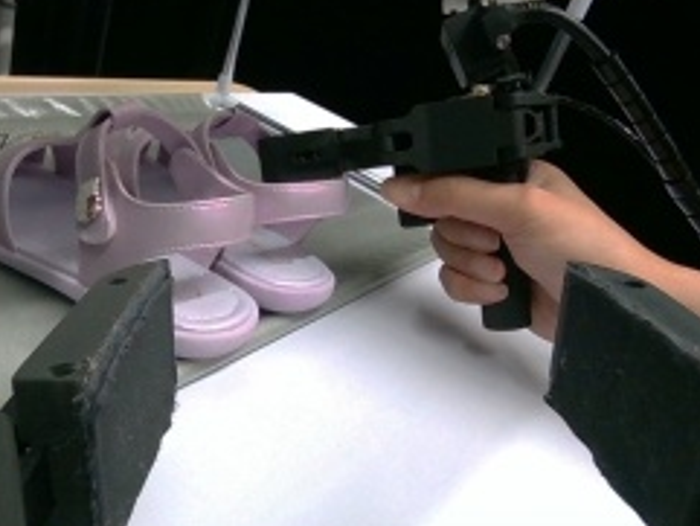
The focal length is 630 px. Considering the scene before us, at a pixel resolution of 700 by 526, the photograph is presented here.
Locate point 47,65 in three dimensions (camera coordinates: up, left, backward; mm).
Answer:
(626, 957, -1923)

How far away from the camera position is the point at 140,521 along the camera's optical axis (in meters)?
0.18

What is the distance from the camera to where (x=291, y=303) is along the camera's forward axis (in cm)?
28.4

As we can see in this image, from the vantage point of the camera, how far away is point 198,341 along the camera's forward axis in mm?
228

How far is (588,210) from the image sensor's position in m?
0.29

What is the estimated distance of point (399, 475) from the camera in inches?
9.25

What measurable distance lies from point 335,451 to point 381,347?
3.17 inches

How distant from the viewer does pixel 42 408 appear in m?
0.07

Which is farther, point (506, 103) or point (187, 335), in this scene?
point (506, 103)

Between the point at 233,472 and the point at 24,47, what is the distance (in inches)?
83.61

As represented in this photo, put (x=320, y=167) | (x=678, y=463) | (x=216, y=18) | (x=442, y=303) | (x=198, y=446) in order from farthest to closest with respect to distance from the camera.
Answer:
(x=216, y=18), (x=442, y=303), (x=320, y=167), (x=198, y=446), (x=678, y=463)

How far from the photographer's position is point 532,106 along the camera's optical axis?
0.28m

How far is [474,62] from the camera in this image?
28.6cm

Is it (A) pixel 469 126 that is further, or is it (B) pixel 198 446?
(A) pixel 469 126

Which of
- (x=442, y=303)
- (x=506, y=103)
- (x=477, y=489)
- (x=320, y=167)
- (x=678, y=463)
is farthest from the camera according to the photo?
(x=442, y=303)

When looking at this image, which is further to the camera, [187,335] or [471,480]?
[471,480]

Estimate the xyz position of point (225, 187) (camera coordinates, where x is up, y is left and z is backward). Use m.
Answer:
(0.031, 0.052, -0.260)

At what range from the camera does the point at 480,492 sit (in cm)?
24.3

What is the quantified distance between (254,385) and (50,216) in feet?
0.40

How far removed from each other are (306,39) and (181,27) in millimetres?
514

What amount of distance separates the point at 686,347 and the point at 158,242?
0.18 m

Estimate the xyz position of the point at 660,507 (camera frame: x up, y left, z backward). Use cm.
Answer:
(-3.1, -3.9, -8.1)

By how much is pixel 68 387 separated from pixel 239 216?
0.17 metres
